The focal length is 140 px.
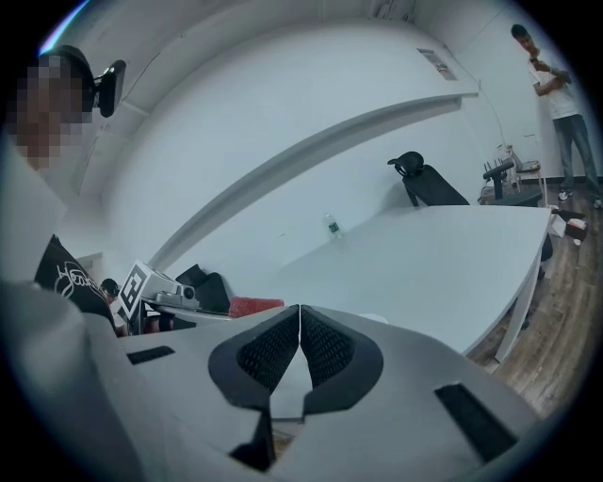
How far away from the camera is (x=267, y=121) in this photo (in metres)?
0.819

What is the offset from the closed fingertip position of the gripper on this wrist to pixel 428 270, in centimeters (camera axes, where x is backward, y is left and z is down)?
(-16.9, -31.2, 2.5)

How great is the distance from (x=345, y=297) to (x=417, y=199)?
73.8 cm

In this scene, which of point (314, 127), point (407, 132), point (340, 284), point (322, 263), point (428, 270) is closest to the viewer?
point (428, 270)

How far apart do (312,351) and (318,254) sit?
2.723ft

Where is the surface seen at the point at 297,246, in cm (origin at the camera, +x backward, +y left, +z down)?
(-108.7, 4.1, 5.9)

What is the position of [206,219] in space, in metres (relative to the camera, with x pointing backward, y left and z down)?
(-1.075, 0.817, -0.160)

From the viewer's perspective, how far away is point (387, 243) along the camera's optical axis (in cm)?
53.1

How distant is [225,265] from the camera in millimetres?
1136

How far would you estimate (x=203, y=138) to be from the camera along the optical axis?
85.0 centimetres

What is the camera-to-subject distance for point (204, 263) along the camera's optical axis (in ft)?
3.746

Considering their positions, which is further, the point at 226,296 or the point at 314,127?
the point at 226,296

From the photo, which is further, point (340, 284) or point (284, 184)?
point (284, 184)

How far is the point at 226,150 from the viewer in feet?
2.827

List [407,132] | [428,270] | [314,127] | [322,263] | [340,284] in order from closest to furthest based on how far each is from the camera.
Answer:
[428,270] < [340,284] < [322,263] < [314,127] < [407,132]

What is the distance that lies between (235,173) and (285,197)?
0.401 meters

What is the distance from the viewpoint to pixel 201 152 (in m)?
0.869

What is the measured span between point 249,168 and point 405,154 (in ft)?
3.458

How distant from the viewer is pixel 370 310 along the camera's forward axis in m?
0.284

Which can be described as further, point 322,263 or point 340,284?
point 322,263

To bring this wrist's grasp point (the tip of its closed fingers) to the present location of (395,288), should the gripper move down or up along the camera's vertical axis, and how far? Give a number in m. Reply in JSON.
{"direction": "down", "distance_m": 0.068}

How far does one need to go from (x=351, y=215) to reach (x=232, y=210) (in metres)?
0.936

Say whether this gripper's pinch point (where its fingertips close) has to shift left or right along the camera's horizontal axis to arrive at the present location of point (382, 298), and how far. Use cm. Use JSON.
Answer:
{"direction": "right", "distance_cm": 19.6}

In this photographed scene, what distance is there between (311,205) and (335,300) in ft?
2.534

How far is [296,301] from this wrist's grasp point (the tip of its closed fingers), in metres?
0.434

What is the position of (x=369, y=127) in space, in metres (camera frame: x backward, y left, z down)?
(-0.917, -0.544, -0.901)

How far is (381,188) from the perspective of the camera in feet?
3.255
